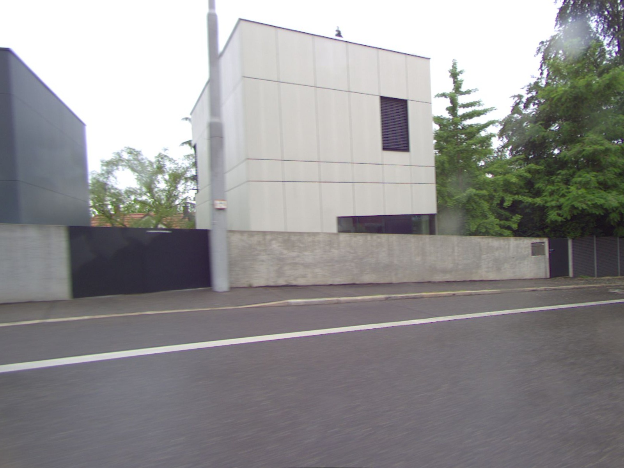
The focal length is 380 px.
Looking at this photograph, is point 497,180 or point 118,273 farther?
point 497,180

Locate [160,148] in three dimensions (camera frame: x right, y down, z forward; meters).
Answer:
(-10.59, -5.72, 27.42)

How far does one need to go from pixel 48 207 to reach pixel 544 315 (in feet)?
45.5

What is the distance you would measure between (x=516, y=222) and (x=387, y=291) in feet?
36.1

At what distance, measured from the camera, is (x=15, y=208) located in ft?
33.1

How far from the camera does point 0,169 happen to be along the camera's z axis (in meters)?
9.99

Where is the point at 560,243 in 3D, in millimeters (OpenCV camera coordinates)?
(9738, 376, 14605)

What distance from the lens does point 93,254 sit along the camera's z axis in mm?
7910

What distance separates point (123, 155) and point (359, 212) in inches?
794

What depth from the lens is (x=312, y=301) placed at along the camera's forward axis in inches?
321

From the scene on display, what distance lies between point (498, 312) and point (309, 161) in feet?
22.6

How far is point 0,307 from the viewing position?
6876mm

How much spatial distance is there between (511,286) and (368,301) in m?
5.33

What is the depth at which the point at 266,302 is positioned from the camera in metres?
7.73

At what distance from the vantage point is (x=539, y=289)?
11017 mm

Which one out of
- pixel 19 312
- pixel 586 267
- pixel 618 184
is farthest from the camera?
pixel 586 267

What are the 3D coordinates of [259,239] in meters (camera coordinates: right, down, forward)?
(-1.29, 0.12, 9.48)

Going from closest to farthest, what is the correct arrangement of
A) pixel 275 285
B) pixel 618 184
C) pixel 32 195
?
pixel 275 285
pixel 32 195
pixel 618 184

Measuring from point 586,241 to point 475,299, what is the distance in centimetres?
1038

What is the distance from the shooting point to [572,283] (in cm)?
1245

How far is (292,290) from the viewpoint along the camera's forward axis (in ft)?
29.5

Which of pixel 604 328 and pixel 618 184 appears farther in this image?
pixel 618 184

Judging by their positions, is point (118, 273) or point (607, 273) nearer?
point (118, 273)
